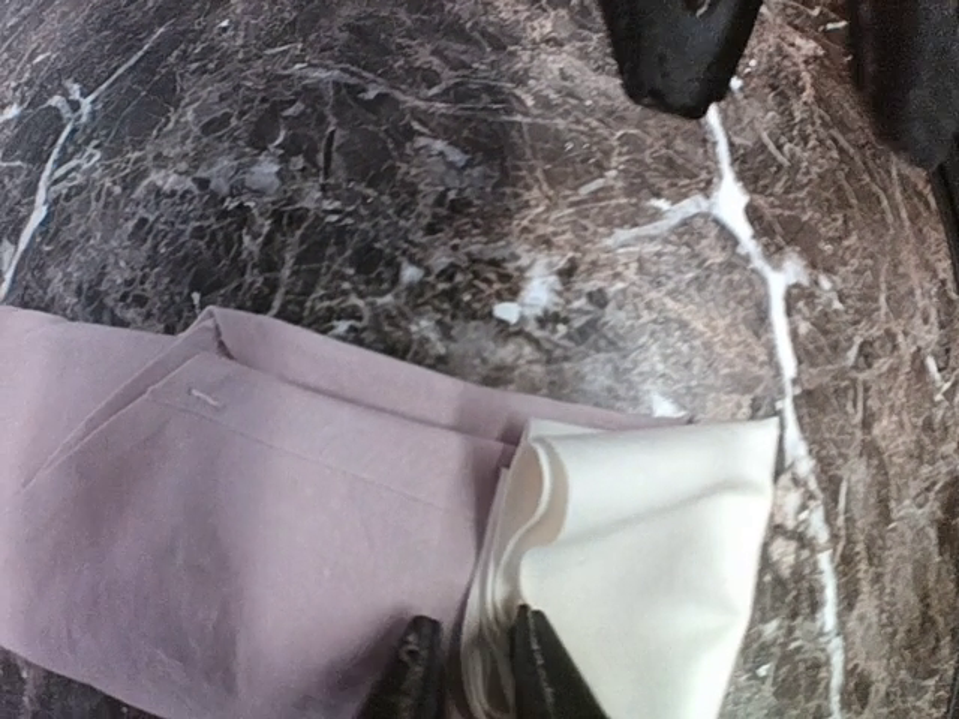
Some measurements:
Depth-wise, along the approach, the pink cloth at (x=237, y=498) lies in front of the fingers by 0.5 inches.
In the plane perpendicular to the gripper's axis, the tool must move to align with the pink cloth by 1.9 inches to the left and 0.9 inches up.
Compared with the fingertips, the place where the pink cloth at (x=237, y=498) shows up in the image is higher.
